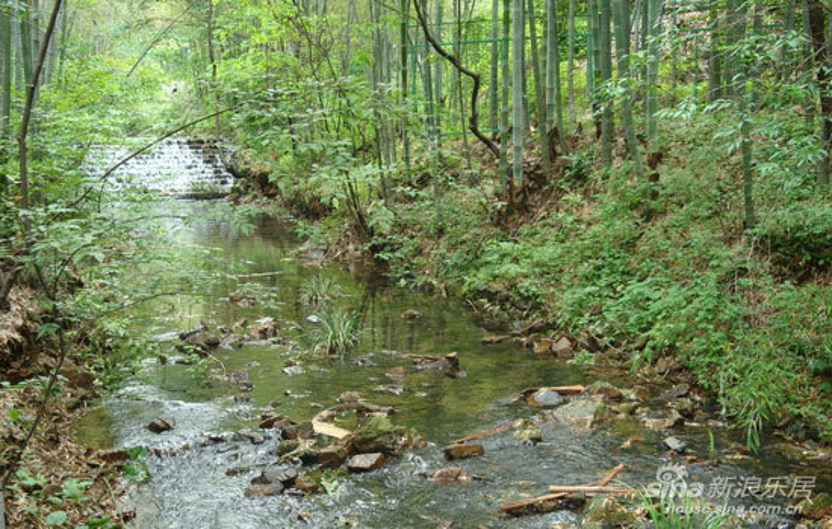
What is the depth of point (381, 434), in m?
4.395
